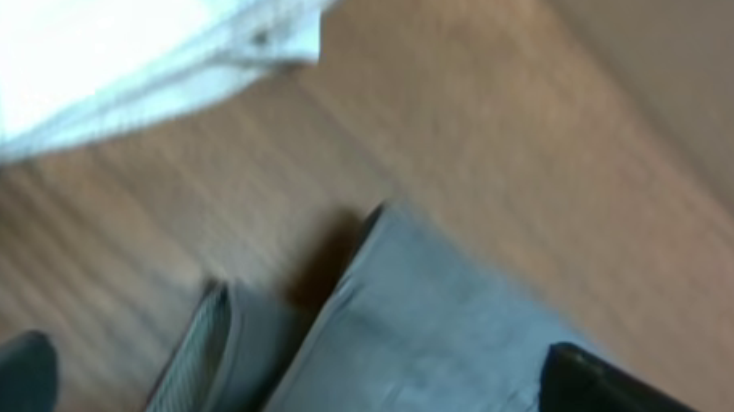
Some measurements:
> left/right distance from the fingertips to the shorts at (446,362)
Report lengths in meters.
From here, 0.060 m right.
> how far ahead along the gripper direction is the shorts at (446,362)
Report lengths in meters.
About 0.089 m along the axis.
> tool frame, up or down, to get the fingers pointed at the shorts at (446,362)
Move the gripper down.
